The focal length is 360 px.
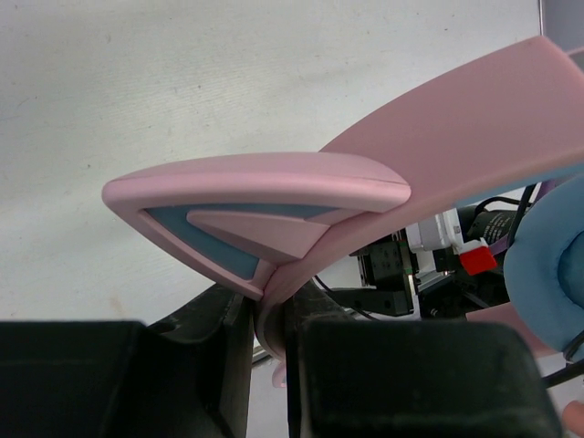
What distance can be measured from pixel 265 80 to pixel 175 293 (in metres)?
0.252

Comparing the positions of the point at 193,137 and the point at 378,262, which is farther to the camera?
the point at 193,137

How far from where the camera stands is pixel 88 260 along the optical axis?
0.349m

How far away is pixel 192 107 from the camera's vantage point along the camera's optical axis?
36.5cm

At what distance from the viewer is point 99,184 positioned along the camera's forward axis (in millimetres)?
343

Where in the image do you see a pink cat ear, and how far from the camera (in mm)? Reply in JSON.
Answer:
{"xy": [256, 195], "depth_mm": 73}

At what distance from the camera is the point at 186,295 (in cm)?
39.4

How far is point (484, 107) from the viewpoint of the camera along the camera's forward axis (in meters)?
0.071

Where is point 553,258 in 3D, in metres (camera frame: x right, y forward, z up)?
(0.113, 0.149, -0.015)

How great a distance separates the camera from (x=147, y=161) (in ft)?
1.167

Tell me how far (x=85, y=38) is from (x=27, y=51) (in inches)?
1.86

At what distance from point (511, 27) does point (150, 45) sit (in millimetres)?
516

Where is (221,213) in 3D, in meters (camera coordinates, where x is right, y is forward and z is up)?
(-0.014, 0.080, 0.002)

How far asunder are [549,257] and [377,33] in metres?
0.380

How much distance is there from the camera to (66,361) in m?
0.032

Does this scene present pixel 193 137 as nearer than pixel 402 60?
Yes

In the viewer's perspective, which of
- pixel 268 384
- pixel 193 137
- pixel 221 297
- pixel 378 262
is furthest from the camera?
pixel 268 384

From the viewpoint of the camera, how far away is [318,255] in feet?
0.287
